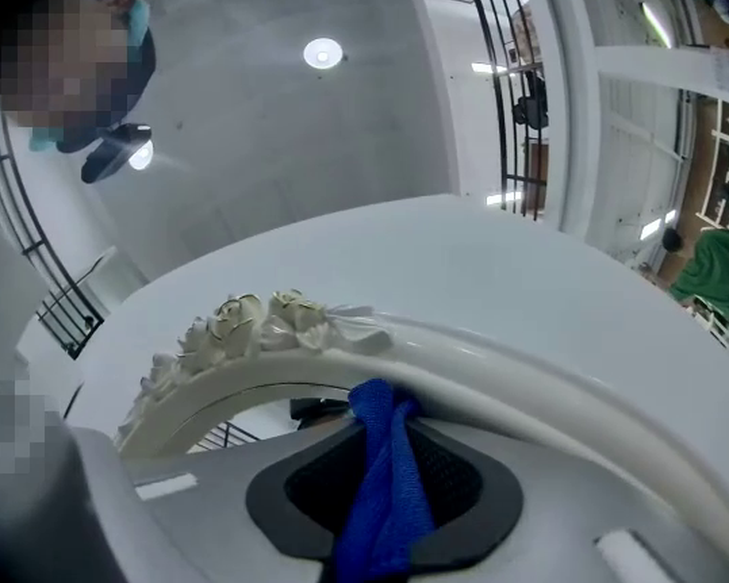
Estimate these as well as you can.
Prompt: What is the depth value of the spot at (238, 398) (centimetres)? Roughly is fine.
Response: It's 16 centimetres away.

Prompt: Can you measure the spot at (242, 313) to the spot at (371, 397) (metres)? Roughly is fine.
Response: Close to 0.13 metres.

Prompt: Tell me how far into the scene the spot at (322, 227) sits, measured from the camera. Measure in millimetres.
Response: Maybe 561 millimetres.

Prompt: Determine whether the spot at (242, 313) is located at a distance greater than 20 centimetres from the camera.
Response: nope

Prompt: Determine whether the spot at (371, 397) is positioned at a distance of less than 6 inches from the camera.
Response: yep

